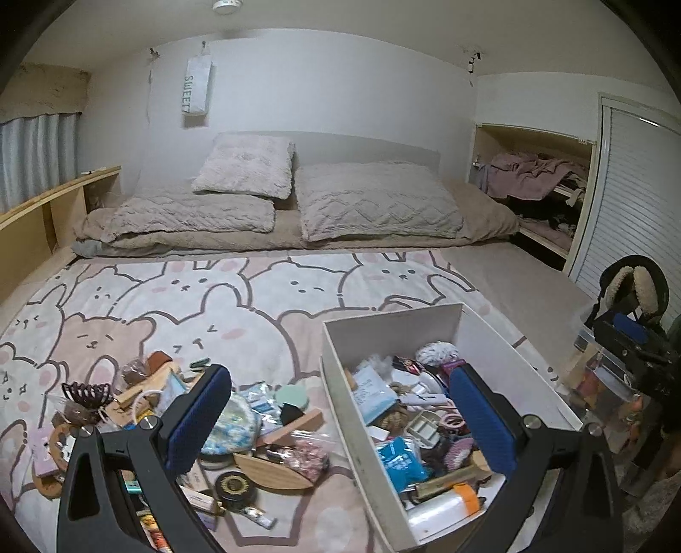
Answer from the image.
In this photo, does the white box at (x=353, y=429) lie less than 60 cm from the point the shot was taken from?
Yep.
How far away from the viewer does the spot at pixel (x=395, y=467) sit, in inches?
Approximately 9.5 in.
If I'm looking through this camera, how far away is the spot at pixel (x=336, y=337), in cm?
It's roughly 38.3 cm from the lens.
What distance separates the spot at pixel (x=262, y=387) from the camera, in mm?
Around 370 mm.
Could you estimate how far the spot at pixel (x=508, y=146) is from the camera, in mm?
1236 mm.
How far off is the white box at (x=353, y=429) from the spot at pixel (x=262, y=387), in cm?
About 17.8 cm, straight-line.
